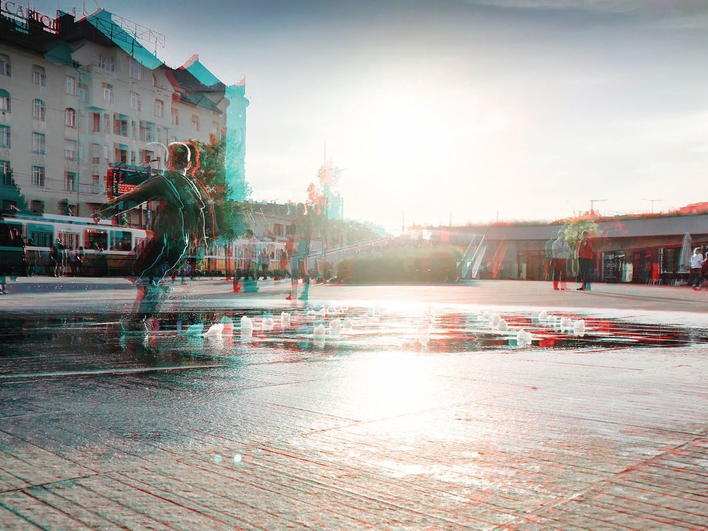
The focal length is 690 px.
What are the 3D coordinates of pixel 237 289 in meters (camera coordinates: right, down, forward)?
(-3.65, 0.76, 21.43)

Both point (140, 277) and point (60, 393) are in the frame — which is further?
point (140, 277)

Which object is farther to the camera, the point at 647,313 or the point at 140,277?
the point at 647,313

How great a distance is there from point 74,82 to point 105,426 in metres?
51.9

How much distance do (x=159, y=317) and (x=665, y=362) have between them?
679 centimetres

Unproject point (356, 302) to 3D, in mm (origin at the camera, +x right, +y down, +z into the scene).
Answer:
(44, 791, 14844)

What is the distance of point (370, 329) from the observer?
26.8 ft

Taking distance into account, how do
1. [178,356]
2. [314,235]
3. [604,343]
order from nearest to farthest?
1. [178,356]
2. [604,343]
3. [314,235]

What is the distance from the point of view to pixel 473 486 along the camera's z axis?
226cm

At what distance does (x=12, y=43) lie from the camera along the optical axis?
4410 centimetres

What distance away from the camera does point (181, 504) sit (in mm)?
2053

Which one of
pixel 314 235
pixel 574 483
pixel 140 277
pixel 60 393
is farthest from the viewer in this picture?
pixel 314 235

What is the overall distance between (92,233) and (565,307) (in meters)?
29.3

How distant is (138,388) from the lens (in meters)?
4.01

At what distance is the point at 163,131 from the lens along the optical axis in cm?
5749

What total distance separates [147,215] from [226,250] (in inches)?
351

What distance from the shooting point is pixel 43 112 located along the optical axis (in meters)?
47.2

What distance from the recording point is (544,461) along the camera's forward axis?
2.56 meters

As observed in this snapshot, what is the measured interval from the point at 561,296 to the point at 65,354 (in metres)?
15.0

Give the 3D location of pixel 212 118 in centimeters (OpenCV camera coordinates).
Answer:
(-1317, -1371, 6388)

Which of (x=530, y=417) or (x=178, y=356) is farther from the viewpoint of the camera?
(x=178, y=356)

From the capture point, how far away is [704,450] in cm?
271

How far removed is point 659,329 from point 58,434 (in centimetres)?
773
